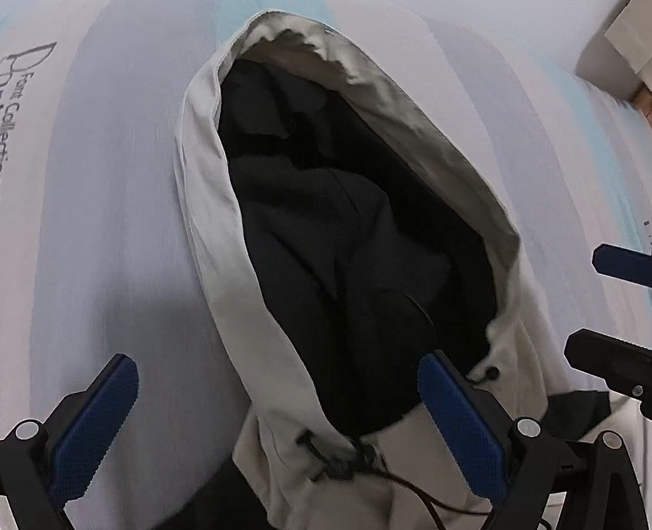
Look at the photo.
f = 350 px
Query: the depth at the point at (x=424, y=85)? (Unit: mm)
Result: About 353 mm.
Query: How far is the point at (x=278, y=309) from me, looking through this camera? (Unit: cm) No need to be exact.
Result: About 21 cm.
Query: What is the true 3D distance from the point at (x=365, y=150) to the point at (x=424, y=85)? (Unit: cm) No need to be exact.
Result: About 22 cm.
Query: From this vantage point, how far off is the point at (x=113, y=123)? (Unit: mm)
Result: About 228 mm.
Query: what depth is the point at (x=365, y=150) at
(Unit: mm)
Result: About 207 mm.
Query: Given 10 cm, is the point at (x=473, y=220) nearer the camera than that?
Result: No.
